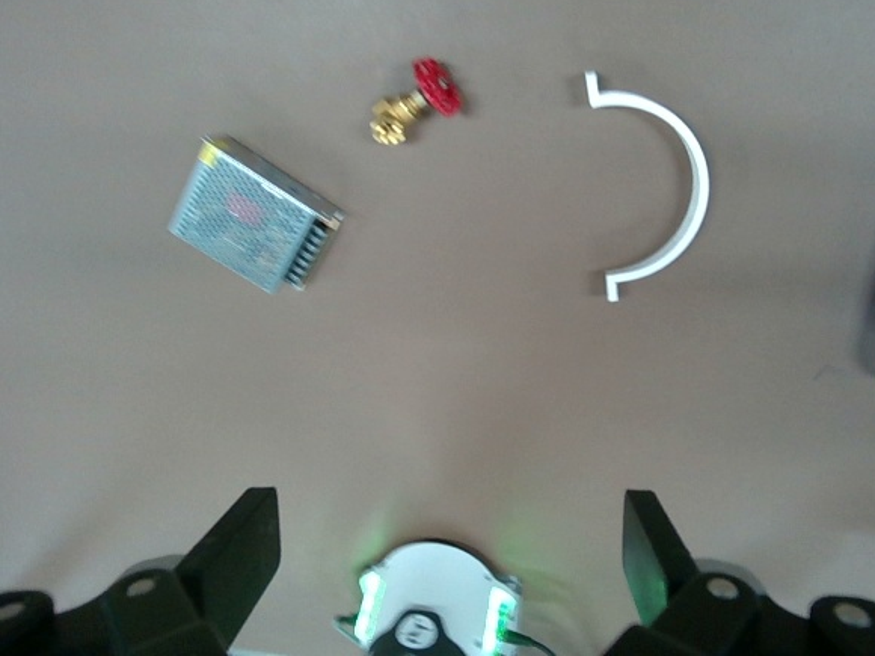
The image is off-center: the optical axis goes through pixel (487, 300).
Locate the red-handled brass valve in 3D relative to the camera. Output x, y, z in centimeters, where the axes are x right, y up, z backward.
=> -3.9, 16.7, -46.7
